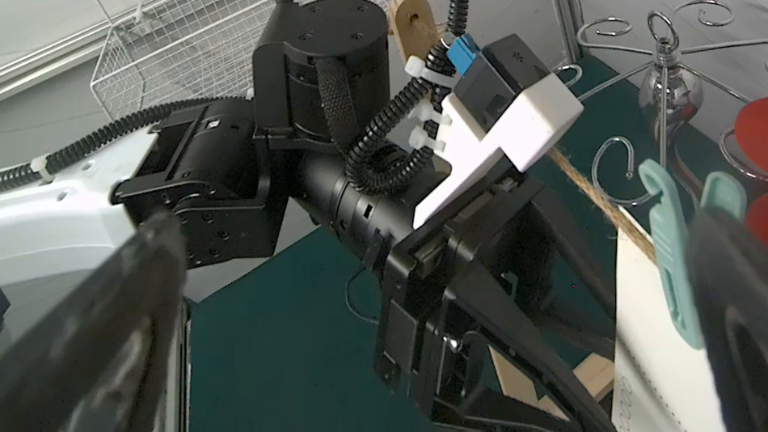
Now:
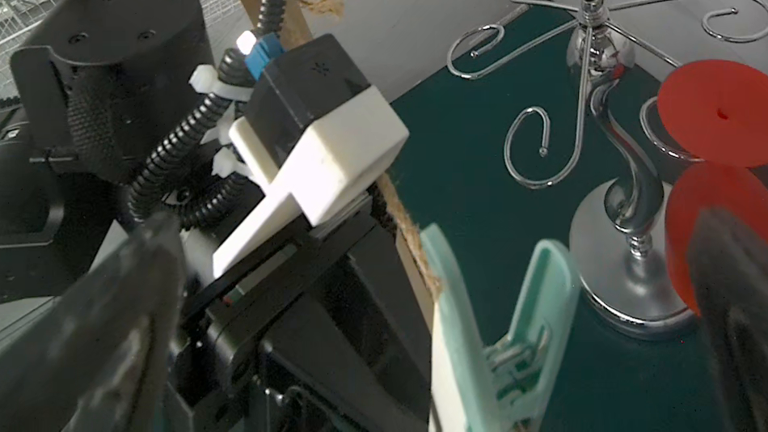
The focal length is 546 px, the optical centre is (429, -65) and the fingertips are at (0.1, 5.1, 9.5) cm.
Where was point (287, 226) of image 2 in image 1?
[486, 177]
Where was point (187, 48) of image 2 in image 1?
[381, 50]
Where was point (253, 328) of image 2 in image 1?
[463, 272]
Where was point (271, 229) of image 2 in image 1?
[475, 178]
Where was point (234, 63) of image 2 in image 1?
[438, 55]
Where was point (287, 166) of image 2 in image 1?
[497, 126]
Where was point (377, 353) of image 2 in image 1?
[542, 294]
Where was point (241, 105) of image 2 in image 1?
[439, 89]
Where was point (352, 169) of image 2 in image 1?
[554, 125]
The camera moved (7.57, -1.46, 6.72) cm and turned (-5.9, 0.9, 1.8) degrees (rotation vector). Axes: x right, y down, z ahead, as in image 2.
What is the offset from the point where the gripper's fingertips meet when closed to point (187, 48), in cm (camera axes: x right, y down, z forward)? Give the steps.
In image 1: (381, 50)
Lens distortion: small
Without the rotation = (381, 50) rotated by (5.9, -0.9, -1.8) degrees = (376, -6)
Disparity in x = 376 - 187 = 189 px
Pixels from centre = 376 - 429 = -53 px
Depth = (focal length · move right - pixels from centre · move ahead) / disparity = (546 · 7.57 - (-53) · 6.72) / 189 = (4133.22 - (-356.16)) / 189 = 4489.38 / 189 = 23.8 cm
Right of the camera ≈ -10.6 cm
Down from the camera ≈ 4.6 cm
Offset = (right, down, depth) - fingertips = (-10.6, 4.6, 23.8) - (0.1, 5.1, 9.5) = (-10.7, -0.5, 14.3) cm
Between the fingers? no
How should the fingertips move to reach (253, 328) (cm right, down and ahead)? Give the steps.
In image 1: (463, 272)
Lens distortion: small
Without the rotation = (463, 272) rotated by (5.9, -0.9, -1.8) degrees = (462, 197)
Disparity in x = 462 - 253 = 209 px
Pixels from centre = 462 - 429 = 33 px
Depth = (focal length · move right - pixels from centre · move ahead) / disparity = (546 · 7.57 - 33 · 6.72) / 209 = (4133.22 - 221.76) / 209 = 3911.46 / 209 = 18.7 cm
Right of the camera ≈ -6.1 cm
Down from the camera ≈ 12.6 cm
Offset = (right, down, depth) - fingertips = (-6.1, 12.6, 18.7) - (0.1, 5.1, 9.5) = (-6.2, 7.5, 9.2) cm
Between the fingers? no
